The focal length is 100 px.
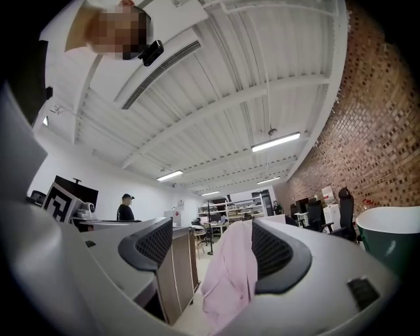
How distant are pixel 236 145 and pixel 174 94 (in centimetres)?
193.6

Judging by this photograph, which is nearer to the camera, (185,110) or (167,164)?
(185,110)

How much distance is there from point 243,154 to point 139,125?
278.6cm

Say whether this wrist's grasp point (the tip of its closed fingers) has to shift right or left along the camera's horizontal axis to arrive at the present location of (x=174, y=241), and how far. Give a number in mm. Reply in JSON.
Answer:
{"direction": "left", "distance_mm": 336}

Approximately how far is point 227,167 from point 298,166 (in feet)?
9.532

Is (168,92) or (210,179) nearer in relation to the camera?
(168,92)

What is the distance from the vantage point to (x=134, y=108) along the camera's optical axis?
136.3 centimetres

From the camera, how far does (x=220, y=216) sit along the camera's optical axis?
16.184ft

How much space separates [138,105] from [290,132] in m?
3.593

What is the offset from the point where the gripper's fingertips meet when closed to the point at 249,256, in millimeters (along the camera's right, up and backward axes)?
(157, -297, -190)

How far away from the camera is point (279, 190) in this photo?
15.507ft

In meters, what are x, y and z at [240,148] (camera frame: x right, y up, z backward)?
(0.845, 0.589, -2.782)

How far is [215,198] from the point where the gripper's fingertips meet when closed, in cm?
566.0

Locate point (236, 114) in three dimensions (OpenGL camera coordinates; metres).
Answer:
(0.490, 1.063, -1.759)

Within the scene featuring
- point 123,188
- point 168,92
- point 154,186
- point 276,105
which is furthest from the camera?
point 154,186

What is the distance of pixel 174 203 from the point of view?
4.501 m

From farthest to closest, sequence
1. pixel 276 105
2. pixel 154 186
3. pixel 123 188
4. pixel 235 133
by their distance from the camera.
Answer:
pixel 154 186 > pixel 123 188 > pixel 235 133 > pixel 276 105

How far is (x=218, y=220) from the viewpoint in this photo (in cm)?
485.6

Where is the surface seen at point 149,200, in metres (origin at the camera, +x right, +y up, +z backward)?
(-2.487, -1.294, -3.469)

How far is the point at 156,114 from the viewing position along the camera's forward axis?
1597 mm

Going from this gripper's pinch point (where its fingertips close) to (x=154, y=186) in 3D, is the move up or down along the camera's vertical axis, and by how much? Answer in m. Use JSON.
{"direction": "down", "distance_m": 0.745}

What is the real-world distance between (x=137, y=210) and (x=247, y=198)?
4.974 meters

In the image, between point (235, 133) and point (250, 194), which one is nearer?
point (235, 133)

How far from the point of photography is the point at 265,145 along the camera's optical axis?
2008 millimetres

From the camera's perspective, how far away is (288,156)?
11.202ft

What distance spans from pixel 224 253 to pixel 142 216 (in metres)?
4.029

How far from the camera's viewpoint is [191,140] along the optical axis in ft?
7.746
